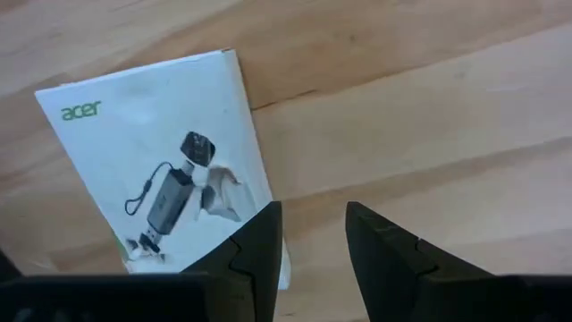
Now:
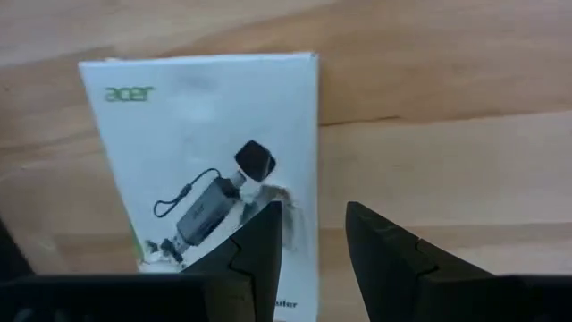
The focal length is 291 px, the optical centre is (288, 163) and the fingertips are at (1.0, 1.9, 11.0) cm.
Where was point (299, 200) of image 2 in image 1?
[241, 176]
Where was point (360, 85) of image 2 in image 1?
[275, 69]
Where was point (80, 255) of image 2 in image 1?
[75, 267]
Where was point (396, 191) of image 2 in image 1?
[332, 154]
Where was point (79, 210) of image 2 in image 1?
[65, 225]
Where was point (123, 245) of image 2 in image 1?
[109, 249]
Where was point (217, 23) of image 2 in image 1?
[147, 37]
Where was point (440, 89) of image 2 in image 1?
[343, 59]
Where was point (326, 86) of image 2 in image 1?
[247, 75]
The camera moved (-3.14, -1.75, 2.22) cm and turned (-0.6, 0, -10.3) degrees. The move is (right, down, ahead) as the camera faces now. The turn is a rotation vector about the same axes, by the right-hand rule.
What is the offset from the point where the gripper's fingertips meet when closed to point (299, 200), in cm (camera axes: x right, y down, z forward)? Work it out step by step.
In image 1: (241, 176)
Lens distortion: small
Without the rotation = (241, 176) rotated by (0.6, 0, 10.3) degrees = (240, 164)
Parallax in x = 240 - 299 = -59 px
Pixels from centre = 240 - 288 = -48 px
Depth = (focal length * move right - pixels from centre * move ahead) / parallax = (291 * (-3.14) - (-48) * 2.22) / (-59) = (-913.74 - (-106.56)) / (-59) = -807.18 / (-59) = 13.7 cm
Right of the camera = (x - centre x) * depth / focal length = (299 - 288) * 13.7 / 291 = 0.5 cm
Down from the camera = (y - centre y) * depth / focal length = (200 - 163) * 13.7 / 291 = 1.7 cm
Offset = (right, down, depth) - fingertips = (0.5, 1.7, 13.7) - (1.0, 1.9, 11.0) = (-0.5, -0.2, 2.7) cm
Would the fingertips close on that exact spot? no
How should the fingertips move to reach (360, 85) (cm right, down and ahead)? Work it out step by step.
In image 1: (275, 69)
Lens distortion: small
Without the rotation = (275, 69) rotated by (0.6, 0, 10.3) degrees = (292, 65)
Parallax in x = 292 - 360 = -68 px
Pixels from centre = 292 - 288 = 4 px
Depth = (focal length * move right - pixels from centre * move ahead) / parallax = (291 * (-3.14) - 4 * 2.22) / (-68) = (-913.74 - 8.88) / (-68) = -922.62 / (-68) = 13.6 cm
Right of the camera = (x - centre x) * depth / focal length = (360 - 288) * 13.6 / 291 = 3.4 cm
Down from the camera = (y - centre y) * depth / focal length = (85 - 163) * 13.6 / 291 = -3.6 cm
Offset = (right, down, depth) - fingertips = (3.4, -3.6, 13.6) - (1.0, 1.9, 11.0) = (2.4, -5.5, 2.6) cm
Would the fingertips close on that exact spot? no
